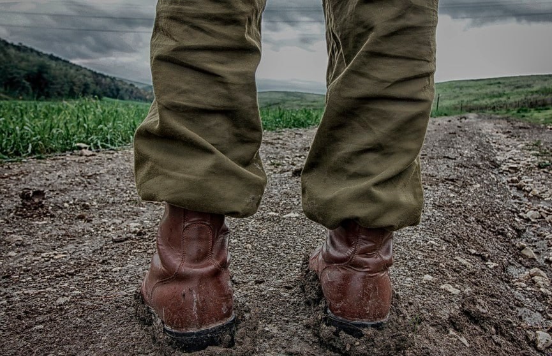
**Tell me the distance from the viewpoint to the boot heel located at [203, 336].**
84 cm

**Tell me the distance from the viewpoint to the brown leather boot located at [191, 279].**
83 cm

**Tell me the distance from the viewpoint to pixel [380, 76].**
83 cm

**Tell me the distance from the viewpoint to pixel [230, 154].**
82 cm

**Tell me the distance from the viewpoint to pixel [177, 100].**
79 cm

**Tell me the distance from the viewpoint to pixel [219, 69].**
79 cm

